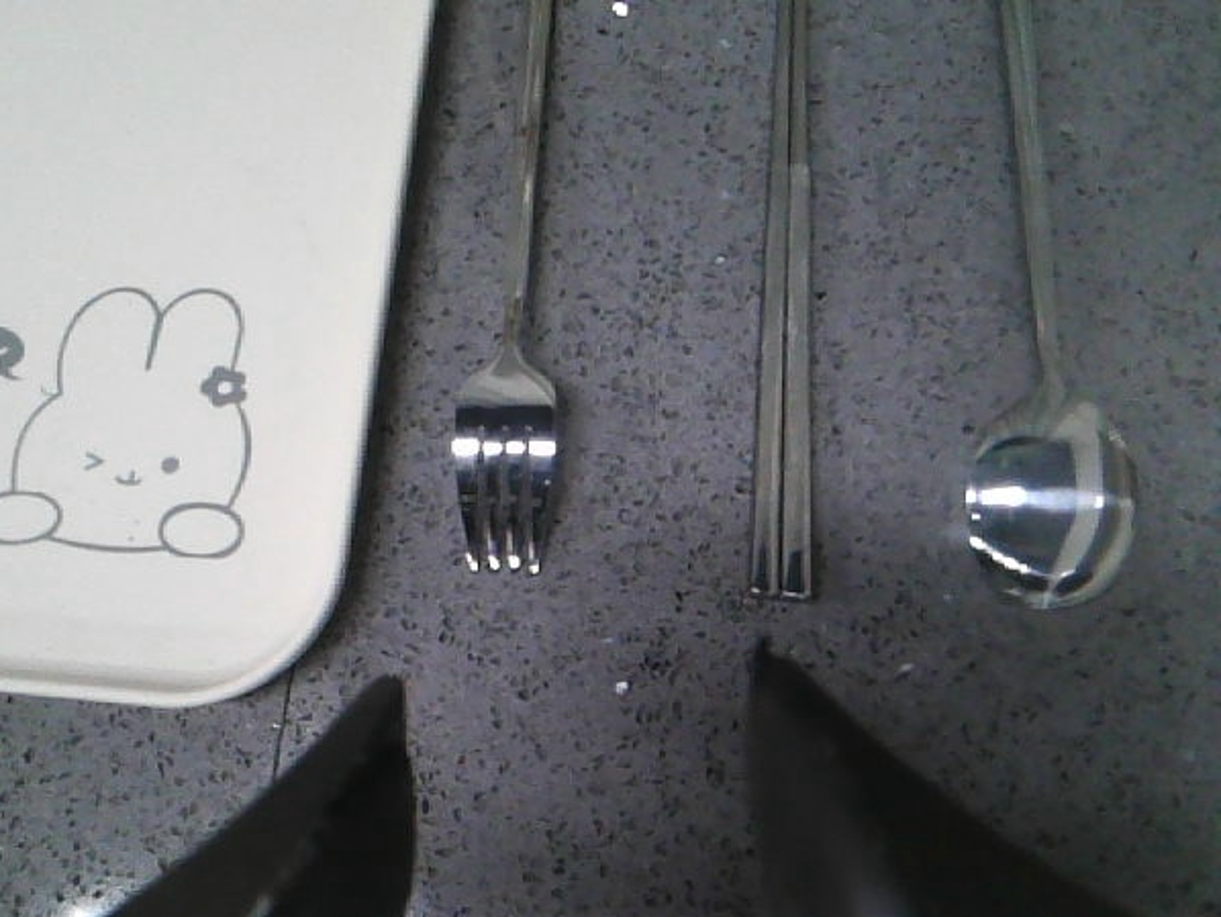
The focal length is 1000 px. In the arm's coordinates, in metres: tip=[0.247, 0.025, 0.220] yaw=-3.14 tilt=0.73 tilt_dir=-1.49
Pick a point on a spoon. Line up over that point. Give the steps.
Spoon: at (1050, 491)
Spot straight below the gripper: (621, 793)
Offset right in the picture ~ 0.099 m
Offset up in the picture ~ 0.063 m
Picture right, in the arm's axes = (cos(yaw), sin(yaw)) = (cos(-3.14), sin(-3.14)) = (-1.000, -0.002)
Picture up, in the arm's axes = (-sin(yaw), cos(yaw)) = (0.002, -1.000)
Move = offset right * picture right + offset up * picture up = 0.099 * (-1.000, -0.002) + 0.063 * (0.002, -1.000) = (-0.099, -0.063) m
Goal = tip + move = (0.247, 0.025) + (-0.099, -0.063) = (0.148, -0.038) m
Distance to move = sqrt((-0.099)**2 + (-0.063)**2) = 0.117 m
Lined up before the move (within 0.02 m)? 0.117 >= 0.02, so no
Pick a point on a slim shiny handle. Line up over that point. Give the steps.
Slim shiny handle: at (519, 141)
Spot straight below the gripper: (621, 793)
Offset right in the picture ~ -0.021 m
Offset up in the picture ~ 0.168 m
Picture right, in the arm's axes = (cos(yaw), sin(yaw)) = (cos(-3.14), sin(-3.14)) = (-1.000, -0.002)
Picture up, in the arm's axes = (-sin(yaw), cos(yaw)) = (0.002, -1.000)
Move = offset right * picture right + offset up * picture up = -0.021 * (-1.000, -0.002) + 0.168 * (0.002, -1.000) = (0.021, -0.168) m
Goal = tip + move = (0.247, 0.025) + (0.021, -0.168) = (0.268, -0.143) m
Distance to move = sqrt(0.021**2 + (-0.168)**2) = 0.169 m
Lined up before the move (within 0.02 m)? 0.169 >= 0.02, so no
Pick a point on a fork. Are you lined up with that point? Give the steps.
Fork: at (507, 444)
Spot straight below the gripper: (621, 793)
Offset right in the picture ~ -0.023 m
Offset up in the picture ~ 0.076 m
Picture right, in the arm's axes = (cos(yaw), sin(yaw)) = (cos(-3.14), sin(-3.14)) = (-1.000, -0.002)
Picture up, in the arm's axes = (-sin(yaw), cos(yaw)) = (0.002, -1.000)
Move = offset right * picture right + offset up * picture up = -0.023 * (-1.000, -0.002) + 0.076 * (0.002, -1.000) = (0.023, -0.076) m
Goal = tip + move = (0.247, 0.025) + (0.023, -0.076) = (0.270, -0.051) m
Distance to move = sqrt(0.023**2 + (-0.076)**2) = 0.079 m
Lined up (within 0.02 m)? 0.079 >= 0.02, so no
